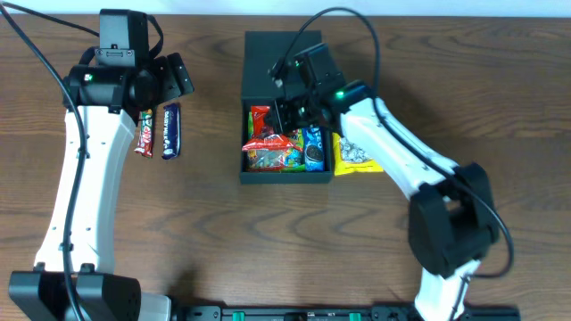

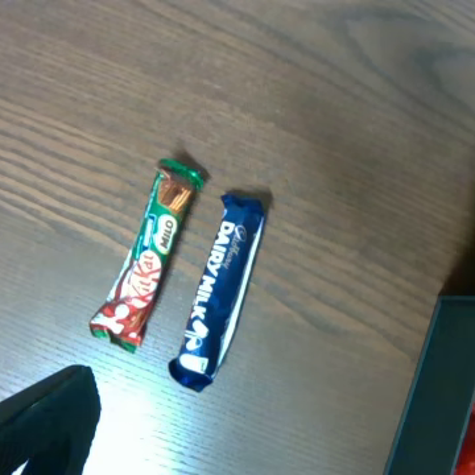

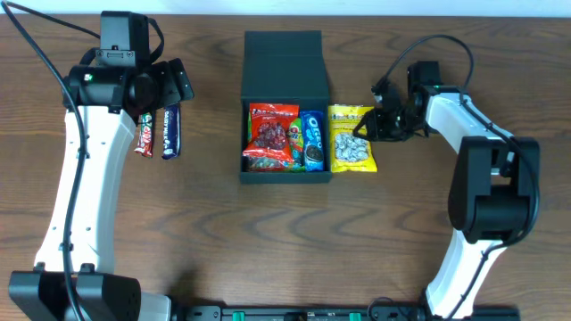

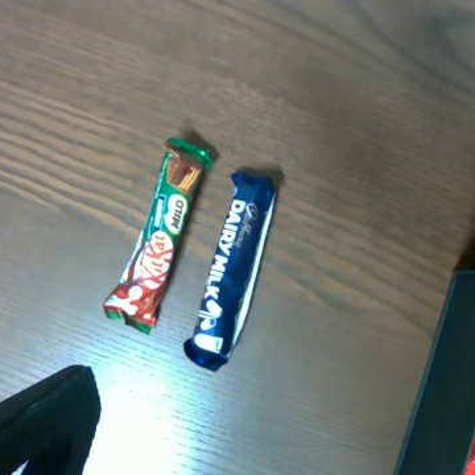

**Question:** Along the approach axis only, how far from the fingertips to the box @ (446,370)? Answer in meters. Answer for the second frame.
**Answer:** 0.161 m

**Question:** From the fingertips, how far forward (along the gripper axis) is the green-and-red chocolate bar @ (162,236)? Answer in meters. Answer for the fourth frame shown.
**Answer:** 0.201 m

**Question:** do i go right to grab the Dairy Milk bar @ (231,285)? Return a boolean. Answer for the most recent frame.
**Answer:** false

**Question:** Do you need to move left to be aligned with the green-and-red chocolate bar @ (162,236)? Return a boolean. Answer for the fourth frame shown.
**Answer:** true

